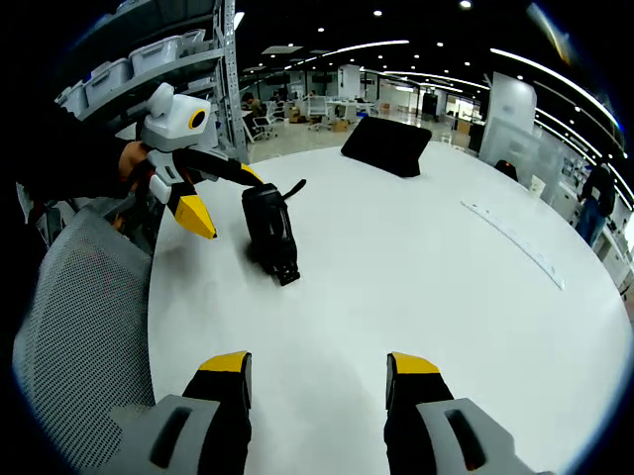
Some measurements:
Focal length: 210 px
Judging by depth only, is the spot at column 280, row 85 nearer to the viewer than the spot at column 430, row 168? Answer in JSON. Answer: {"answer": false}
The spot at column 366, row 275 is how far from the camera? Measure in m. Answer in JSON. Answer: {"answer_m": 0.231}
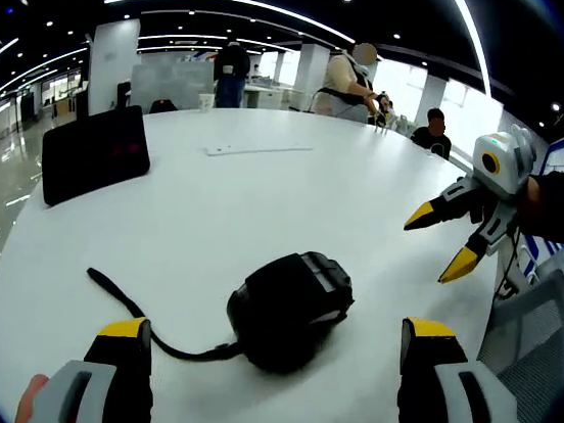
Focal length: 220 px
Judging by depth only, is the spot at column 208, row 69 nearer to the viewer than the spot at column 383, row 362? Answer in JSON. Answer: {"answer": false}
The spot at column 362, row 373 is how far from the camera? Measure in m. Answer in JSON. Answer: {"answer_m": 0.144}
